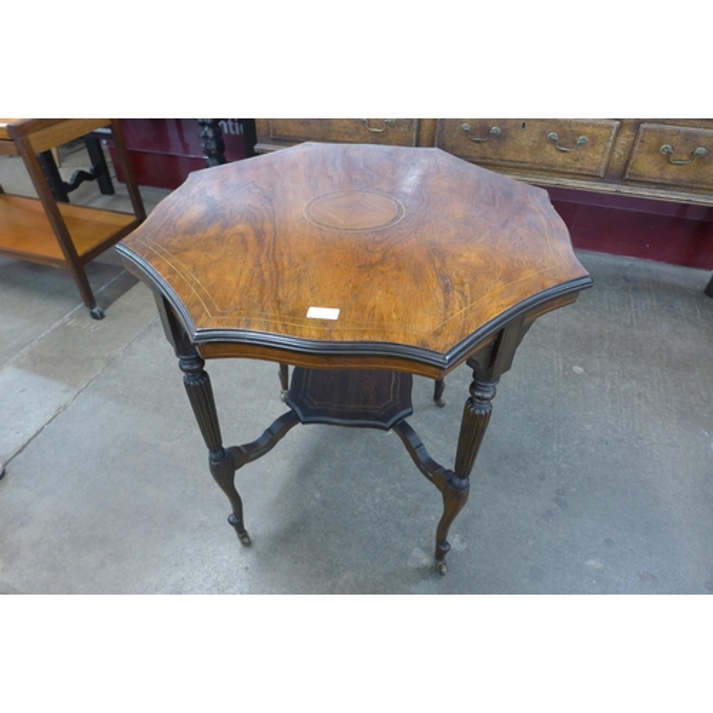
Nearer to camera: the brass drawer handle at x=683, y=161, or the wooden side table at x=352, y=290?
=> The wooden side table
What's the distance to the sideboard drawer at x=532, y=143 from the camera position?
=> 1.82 m
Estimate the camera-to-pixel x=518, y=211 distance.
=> 1.25 m
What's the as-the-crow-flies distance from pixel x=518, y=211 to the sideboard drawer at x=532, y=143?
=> 0.67 m
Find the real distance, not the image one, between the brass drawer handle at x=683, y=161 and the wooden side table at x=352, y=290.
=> 1.17 m
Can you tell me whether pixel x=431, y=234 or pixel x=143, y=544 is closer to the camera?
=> Pixel x=431, y=234
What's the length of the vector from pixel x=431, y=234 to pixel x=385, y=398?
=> 0.41 m
